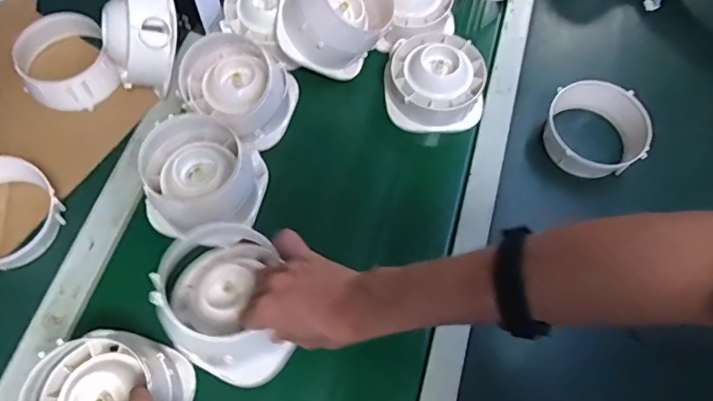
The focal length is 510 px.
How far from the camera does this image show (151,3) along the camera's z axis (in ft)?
1.97

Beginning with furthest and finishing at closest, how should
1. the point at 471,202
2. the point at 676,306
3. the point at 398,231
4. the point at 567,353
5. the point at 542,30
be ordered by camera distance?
the point at 542,30 > the point at 398,231 > the point at 471,202 > the point at 567,353 > the point at 676,306

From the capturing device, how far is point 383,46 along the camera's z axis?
0.76m

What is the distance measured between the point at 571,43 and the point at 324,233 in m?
0.48

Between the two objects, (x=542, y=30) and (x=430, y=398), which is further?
(x=542, y=30)

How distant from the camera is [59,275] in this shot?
2.016ft

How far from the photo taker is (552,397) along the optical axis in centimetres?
54.0

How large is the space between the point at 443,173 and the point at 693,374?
0.37 meters

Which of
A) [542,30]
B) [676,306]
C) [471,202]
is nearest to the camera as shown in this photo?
[676,306]

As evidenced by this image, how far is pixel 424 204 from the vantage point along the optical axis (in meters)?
0.73

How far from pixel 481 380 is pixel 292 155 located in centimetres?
40.6

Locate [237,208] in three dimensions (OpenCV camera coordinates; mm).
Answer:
(-143, 9, 612)

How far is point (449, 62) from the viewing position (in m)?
0.70

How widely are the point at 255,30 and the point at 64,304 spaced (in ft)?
1.40

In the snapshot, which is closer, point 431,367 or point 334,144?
point 431,367

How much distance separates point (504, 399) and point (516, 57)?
1.572 feet

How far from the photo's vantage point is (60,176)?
2.136 ft

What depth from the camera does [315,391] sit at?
21.92 inches

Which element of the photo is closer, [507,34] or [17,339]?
[17,339]

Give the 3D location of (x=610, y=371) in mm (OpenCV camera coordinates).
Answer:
(273, 183, 548)

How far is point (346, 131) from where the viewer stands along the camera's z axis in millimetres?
750

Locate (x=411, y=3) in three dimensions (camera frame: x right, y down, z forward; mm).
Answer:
(81, -289, 753)

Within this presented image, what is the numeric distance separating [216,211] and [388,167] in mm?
258
